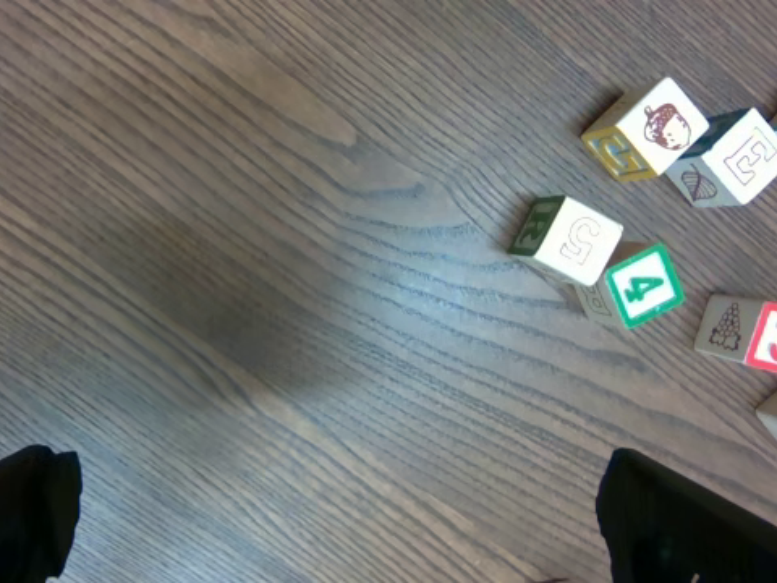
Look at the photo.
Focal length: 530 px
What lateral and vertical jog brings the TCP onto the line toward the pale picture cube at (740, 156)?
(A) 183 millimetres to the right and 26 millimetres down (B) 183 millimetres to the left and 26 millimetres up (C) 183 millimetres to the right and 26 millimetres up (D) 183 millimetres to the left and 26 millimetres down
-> C
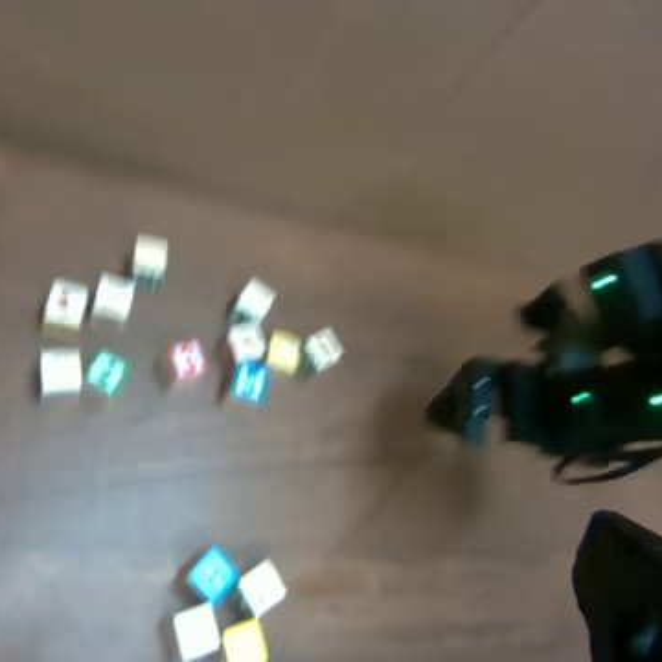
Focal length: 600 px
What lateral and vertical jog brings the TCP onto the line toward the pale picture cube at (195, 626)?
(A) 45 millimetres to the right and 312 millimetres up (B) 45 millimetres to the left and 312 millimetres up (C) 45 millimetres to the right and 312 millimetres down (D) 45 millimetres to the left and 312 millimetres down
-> D
